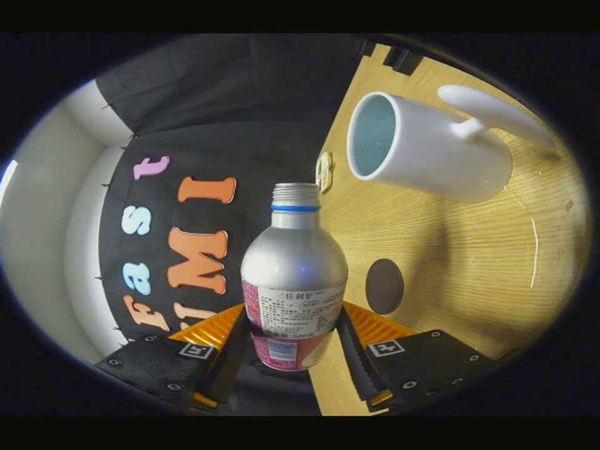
1. Suppose the image is mirrored top-to-bottom; is the silver bottle at (293,275) then positioned lower in it than the white mug?
No
2. If the arm was aimed at the silver bottle at (293,275) but stopped at the white mug, on which side of its target did it miss, right or left?
Right
3. If pixel rows were numbered from the bottom of the photo upward, which of the silver bottle at (293,275) or the white mug would sit on a higher-numbered row?
The white mug
4. To push the white mug away from the silver bottle at (293,275), should I put my hand on the right or left side of the white mug, as seen from the camera?
Left
